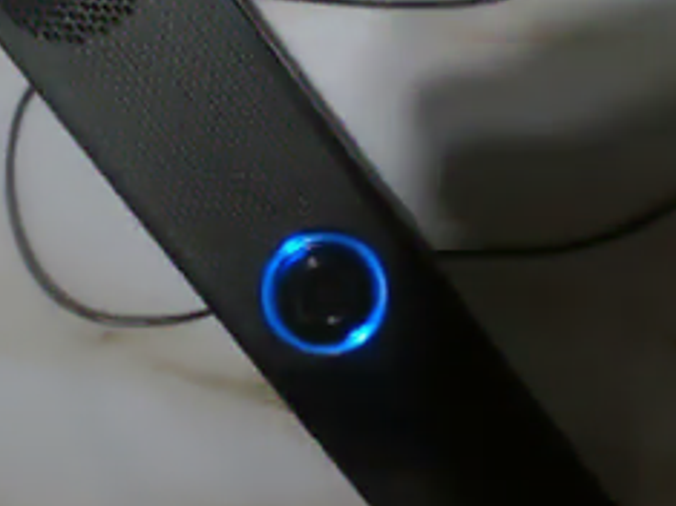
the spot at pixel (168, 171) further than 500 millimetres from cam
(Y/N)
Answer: N
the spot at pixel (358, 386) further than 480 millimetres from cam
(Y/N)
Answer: N
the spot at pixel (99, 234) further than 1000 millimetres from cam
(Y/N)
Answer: N
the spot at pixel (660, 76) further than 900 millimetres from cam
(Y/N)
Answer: N
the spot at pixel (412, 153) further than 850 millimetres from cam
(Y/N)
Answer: N
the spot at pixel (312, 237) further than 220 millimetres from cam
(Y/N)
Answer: Y
